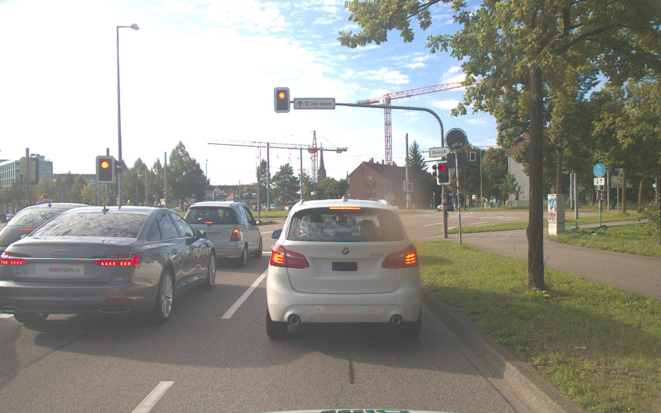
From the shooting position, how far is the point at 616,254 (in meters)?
13.7

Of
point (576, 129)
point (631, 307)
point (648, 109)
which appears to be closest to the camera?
point (631, 307)

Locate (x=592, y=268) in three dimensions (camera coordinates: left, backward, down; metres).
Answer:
(-5.14, -11.13, 1.24)

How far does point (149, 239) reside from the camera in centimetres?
697

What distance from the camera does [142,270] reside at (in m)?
6.49

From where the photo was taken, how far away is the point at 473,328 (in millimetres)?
6302

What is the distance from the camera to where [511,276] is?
392 inches

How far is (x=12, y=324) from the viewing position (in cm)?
618

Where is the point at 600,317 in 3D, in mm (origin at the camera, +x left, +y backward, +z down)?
(-3118, -6541, 1282)

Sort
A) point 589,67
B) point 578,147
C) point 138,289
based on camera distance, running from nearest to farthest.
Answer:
1. point 138,289
2. point 589,67
3. point 578,147

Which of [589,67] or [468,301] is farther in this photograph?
[589,67]

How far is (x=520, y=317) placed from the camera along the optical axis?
21.7ft

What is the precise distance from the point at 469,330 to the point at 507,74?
203 inches

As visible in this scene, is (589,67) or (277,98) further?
(277,98)

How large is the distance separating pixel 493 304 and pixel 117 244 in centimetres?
475

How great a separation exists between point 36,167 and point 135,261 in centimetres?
1785

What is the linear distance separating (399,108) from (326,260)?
734 inches

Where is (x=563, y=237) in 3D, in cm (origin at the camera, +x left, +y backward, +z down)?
(-761, -1855, 111)

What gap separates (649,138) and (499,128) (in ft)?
68.6

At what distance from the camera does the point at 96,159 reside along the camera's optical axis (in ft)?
67.7

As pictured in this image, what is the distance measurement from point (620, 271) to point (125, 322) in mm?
8882

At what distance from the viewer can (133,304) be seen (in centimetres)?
628

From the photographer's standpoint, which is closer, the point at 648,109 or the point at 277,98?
the point at 648,109
